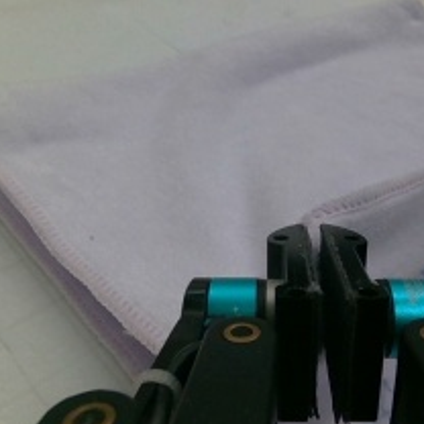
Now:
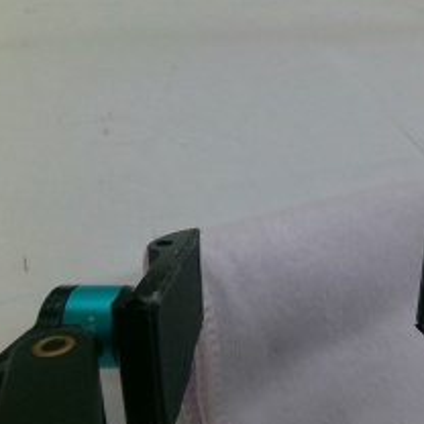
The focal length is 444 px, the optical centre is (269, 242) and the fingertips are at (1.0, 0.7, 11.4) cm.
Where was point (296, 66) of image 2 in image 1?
[77, 18]
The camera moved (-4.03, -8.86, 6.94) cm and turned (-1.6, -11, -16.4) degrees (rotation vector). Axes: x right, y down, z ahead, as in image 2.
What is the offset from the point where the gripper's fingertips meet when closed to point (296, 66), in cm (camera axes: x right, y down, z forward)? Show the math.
In image 1: (77, 18)
Lens distortion: small
Without the rotation = (77, 18) rotated by (1.6, 11, 16.4) degrees = (237, -19)
Disparity in y = -19 − 66 = -85 px
Pixels from centre = -19 − 242 = -261 px
Depth = (focal length × move down − pixels from centre × move ahead) ÷ disparity = (444 × (-8.86) − (-261) × 6.94) ÷ (-85) = (-3933.84 − (-1811.34)) ÷ (-85) = -2122.5 ÷ (-85) = 25.0 cm
Right of the camera = (x − centre x) × depth ÷ focal length = (296 − 269) × 25.0 ÷ 444 = 1.5 cm
Down from the camera = (y − centre y) × depth ÷ focal length = (66 − 242) × 25.0 ÷ 444 = -9.9 cm
From the fingertips = (right, down, depth) − fingertips = (1.5, -9.9, 25.0) − (1.0, 0.7, 11.4) = (0.5, -10.6, 13.6) cm
If I closed now, would that point be between the fingertips? no
